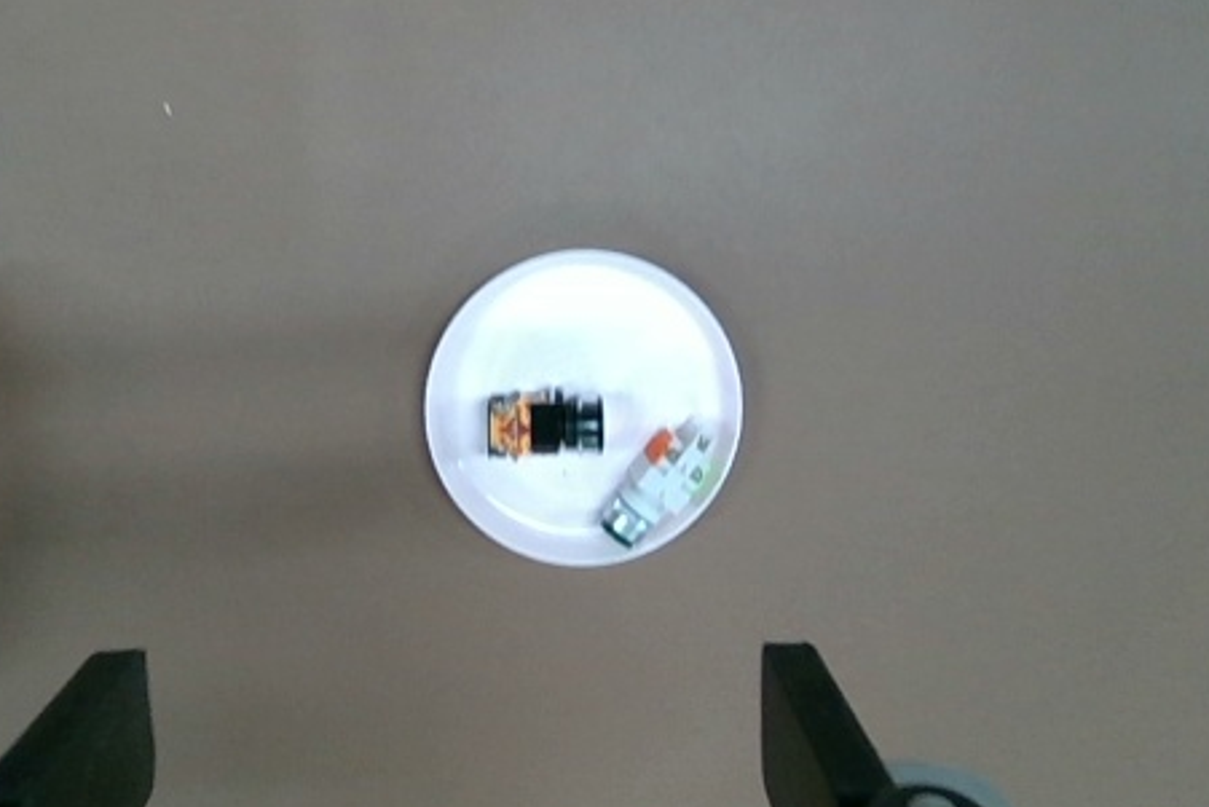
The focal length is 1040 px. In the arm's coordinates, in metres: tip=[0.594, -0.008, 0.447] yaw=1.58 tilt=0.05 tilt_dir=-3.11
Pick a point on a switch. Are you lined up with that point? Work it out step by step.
Switch: at (545, 427)
Spot straight below the gripper: (499, 341)
Offset right in the picture: about 0.026 m
Offset up in the picture: about -0.047 m
Picture right, in the arm's axes = (cos(yaw), sin(yaw)) = (cos(1.58), sin(1.58)) = (-0.009, 1.000)
Picture up, in the arm's axes = (-sin(yaw), cos(yaw)) = (-1.000, -0.009)
Move = offset right * picture right + offset up * picture up = 0.026 * (-0.009, 1.000) + (-0.047) * (-1.000, -0.009) = (0.047, 0.026) m
Goal = tip + move = (0.594, -0.008) + (0.047, 0.026) = (0.641, 0.018) m
Distance to move = sqrt(0.047^2 + 0.026^2) = 0.054 m
Lined up (within 0.02 m)? 0.054 >= 0.02, so no
